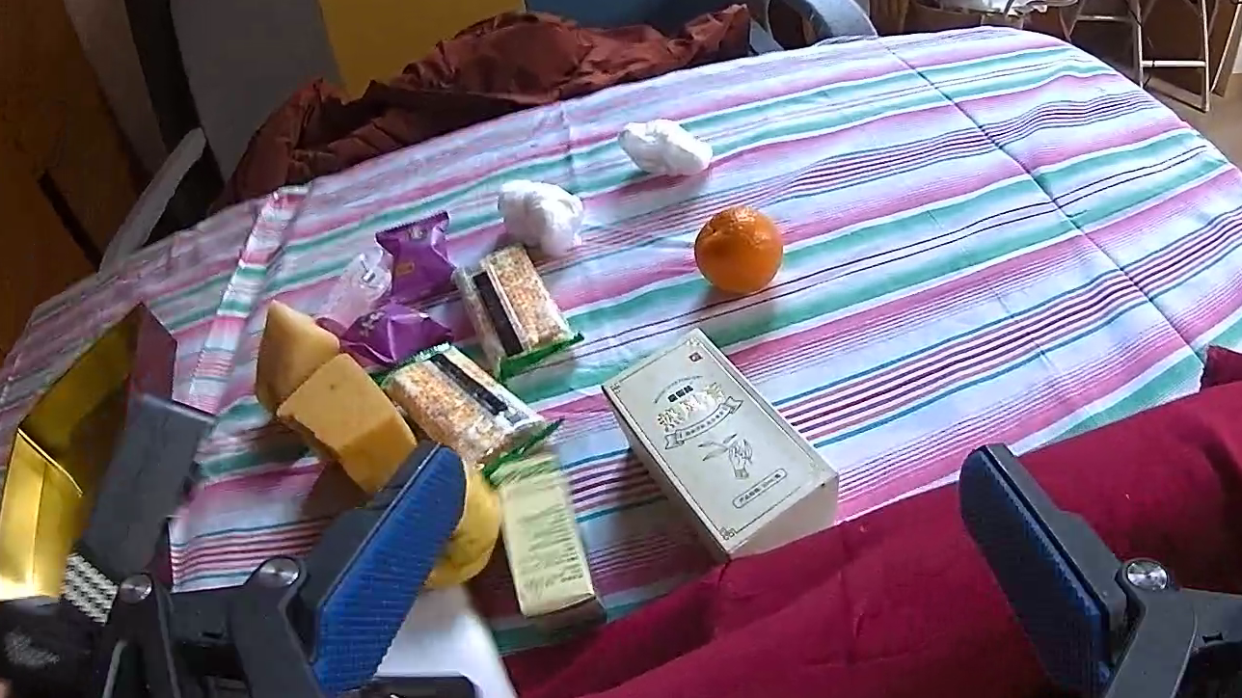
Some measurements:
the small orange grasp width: 4.9 cm.
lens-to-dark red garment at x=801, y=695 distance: 10.9 cm.
